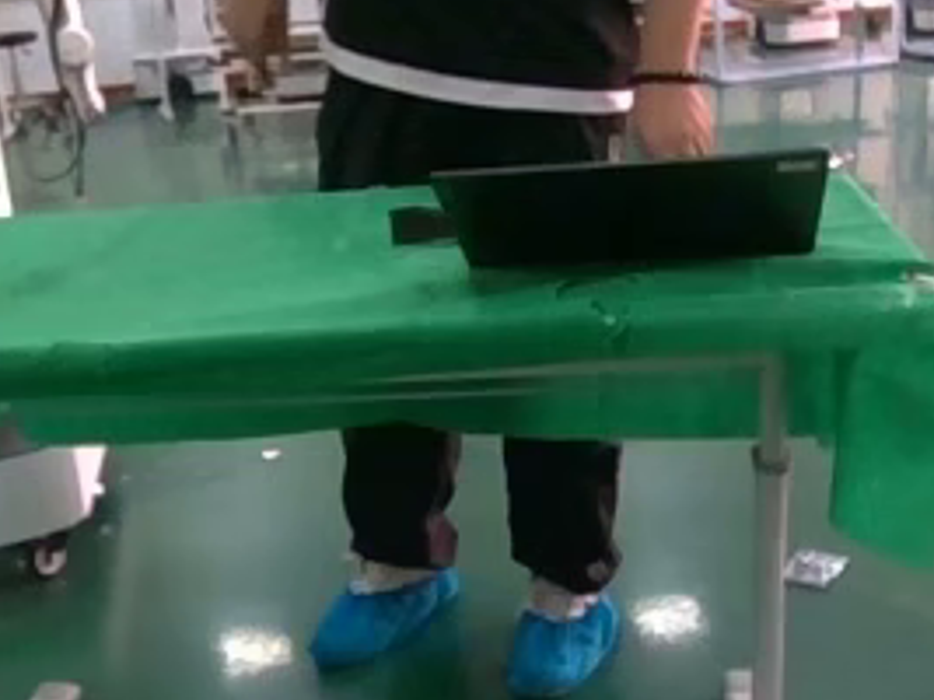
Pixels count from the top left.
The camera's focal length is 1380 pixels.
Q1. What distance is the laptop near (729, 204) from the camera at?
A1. Depth: 116.2cm.

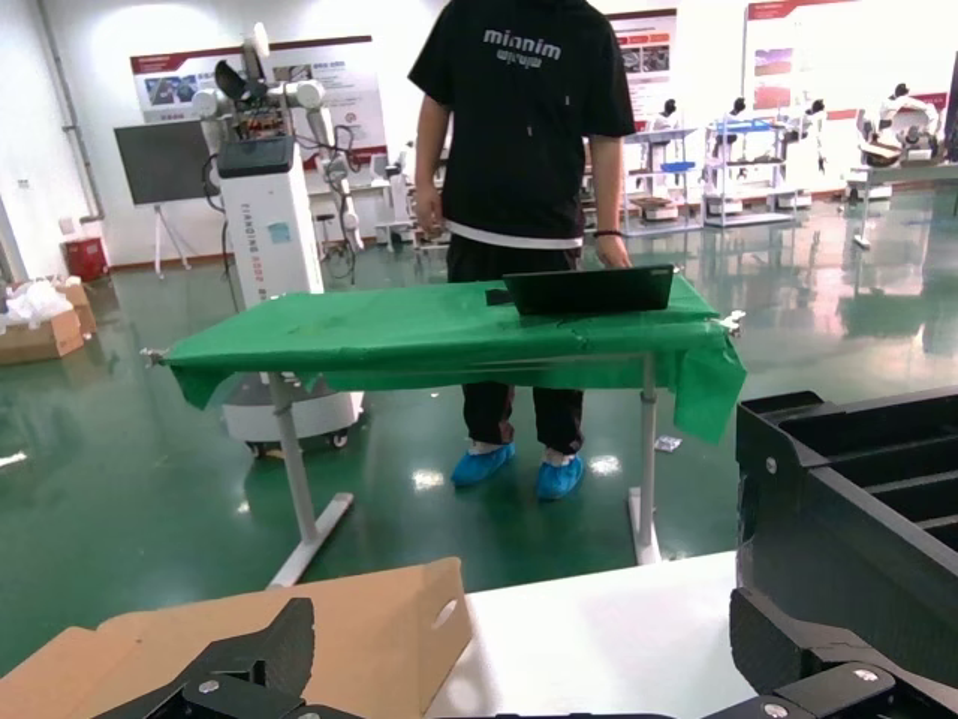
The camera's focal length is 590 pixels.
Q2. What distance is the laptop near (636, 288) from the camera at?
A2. Depth: 116.0cm.

